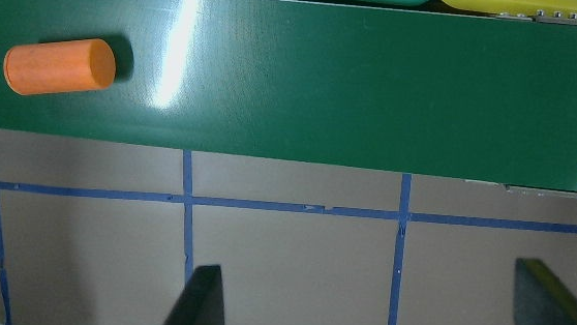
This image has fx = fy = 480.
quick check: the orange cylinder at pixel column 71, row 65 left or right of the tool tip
left
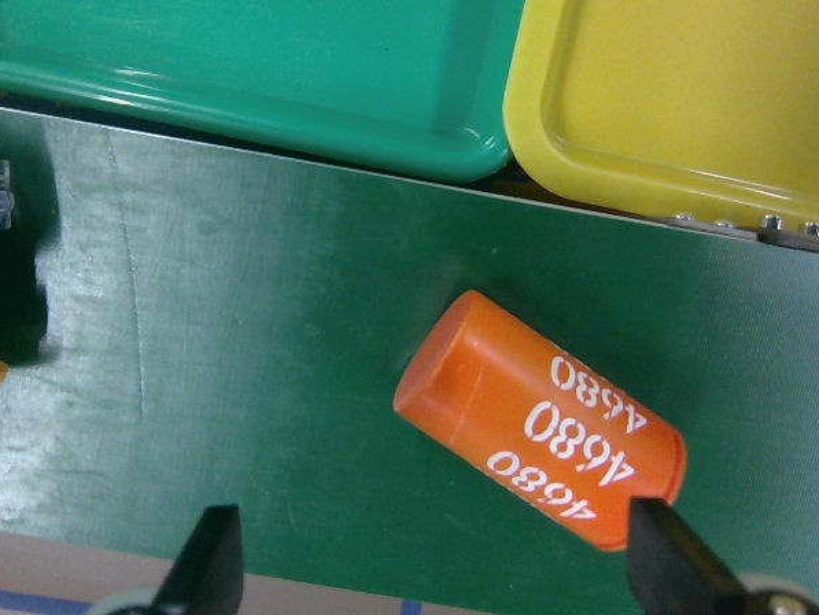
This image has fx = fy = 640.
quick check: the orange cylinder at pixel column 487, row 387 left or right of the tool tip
right
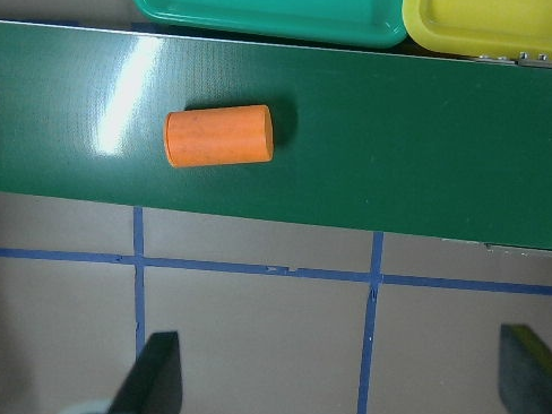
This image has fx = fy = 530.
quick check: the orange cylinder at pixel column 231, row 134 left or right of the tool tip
left
